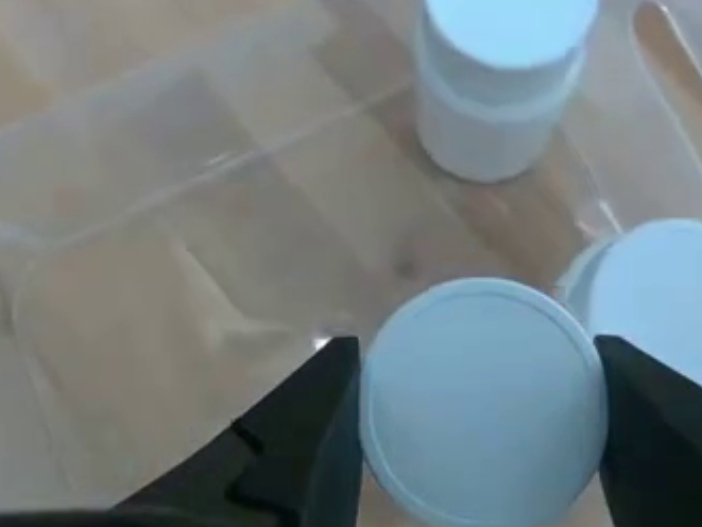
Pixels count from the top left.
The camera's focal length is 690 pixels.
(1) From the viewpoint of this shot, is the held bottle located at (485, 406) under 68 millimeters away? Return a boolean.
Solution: False
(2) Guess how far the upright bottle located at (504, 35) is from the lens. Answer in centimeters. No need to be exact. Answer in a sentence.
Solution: Seen from the camera, the upright bottle located at (504, 35) lies at a depth of 14 centimeters.
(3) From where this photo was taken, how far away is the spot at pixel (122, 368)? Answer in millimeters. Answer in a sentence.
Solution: The distance between the lens and the spot at pixel (122, 368) is 212 millimeters.
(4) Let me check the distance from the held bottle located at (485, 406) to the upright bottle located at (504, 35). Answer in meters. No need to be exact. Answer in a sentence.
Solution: The segment joining the held bottle located at (485, 406) and the upright bottle located at (504, 35) has a length of 0.08 meters.
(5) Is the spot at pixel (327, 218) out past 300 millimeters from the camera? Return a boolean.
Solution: False
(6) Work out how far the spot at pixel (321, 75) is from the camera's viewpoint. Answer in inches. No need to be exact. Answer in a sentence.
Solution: The spot at pixel (321, 75) sits 9 inches from the camera.
